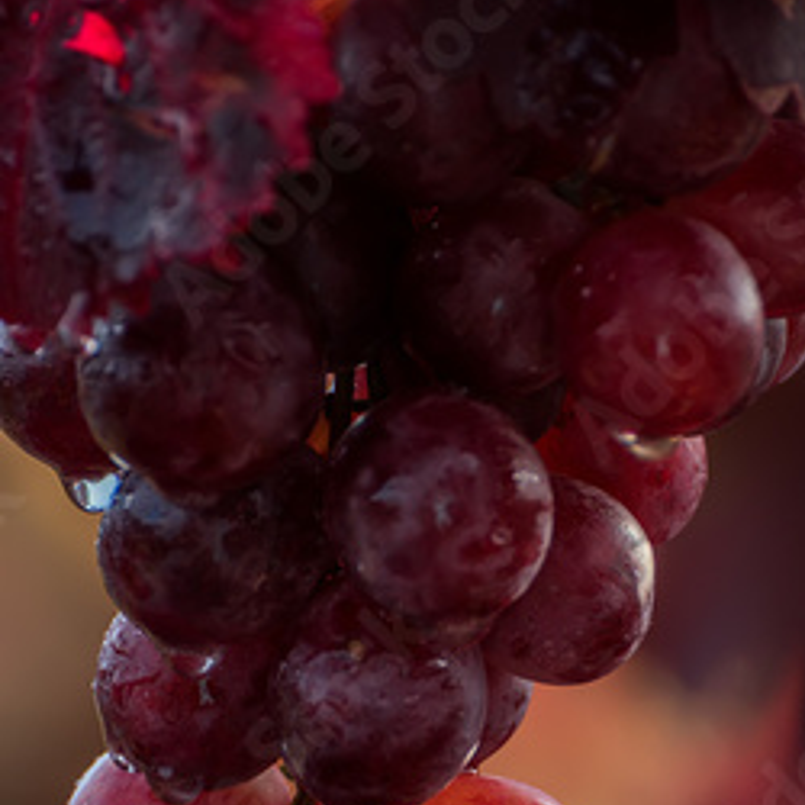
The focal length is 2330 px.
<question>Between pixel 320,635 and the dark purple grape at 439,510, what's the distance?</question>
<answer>0.020 m</answer>
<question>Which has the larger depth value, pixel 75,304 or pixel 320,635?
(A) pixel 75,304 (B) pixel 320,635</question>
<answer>B</answer>
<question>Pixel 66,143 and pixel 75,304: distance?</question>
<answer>0.011 m</answer>
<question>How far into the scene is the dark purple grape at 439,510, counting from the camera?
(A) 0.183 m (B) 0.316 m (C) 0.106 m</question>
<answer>A</answer>
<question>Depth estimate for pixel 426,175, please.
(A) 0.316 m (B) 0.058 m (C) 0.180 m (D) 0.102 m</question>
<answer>C</answer>
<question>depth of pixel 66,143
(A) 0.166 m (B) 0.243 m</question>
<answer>A</answer>
